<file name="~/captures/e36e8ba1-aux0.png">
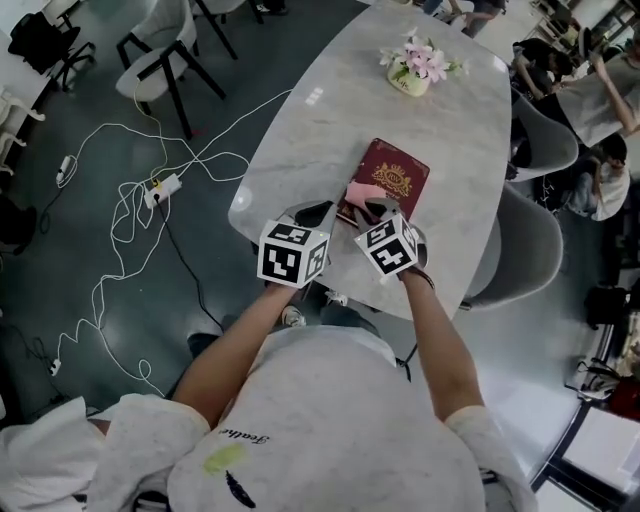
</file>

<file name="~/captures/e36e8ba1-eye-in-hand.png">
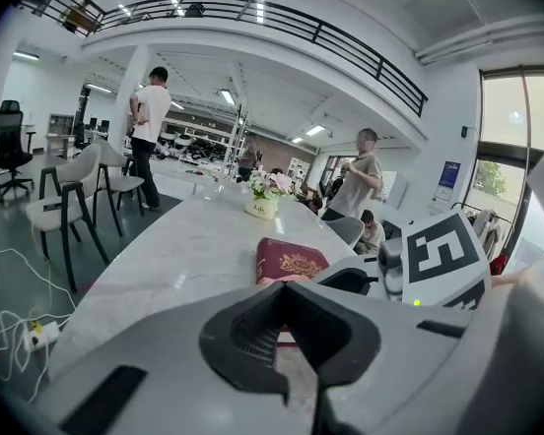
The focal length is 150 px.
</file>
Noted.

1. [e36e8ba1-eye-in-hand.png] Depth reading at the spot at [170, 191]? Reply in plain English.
The spot at [170, 191] sits about 2.40 m away.
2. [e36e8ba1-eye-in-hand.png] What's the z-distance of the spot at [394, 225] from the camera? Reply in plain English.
Looks like 2.23 m.
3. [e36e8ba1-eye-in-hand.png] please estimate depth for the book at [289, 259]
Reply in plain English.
0.30 m.
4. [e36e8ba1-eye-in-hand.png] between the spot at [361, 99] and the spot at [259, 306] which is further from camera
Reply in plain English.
It would be the spot at [361, 99].
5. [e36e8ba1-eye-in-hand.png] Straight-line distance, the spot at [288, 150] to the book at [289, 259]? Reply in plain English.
Roughly 4.82 m.
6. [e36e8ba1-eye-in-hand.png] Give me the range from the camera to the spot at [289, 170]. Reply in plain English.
The camera is 4.73 m from the spot at [289, 170].
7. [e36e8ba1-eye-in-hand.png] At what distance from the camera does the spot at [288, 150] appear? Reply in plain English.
It's 4.52 m away.
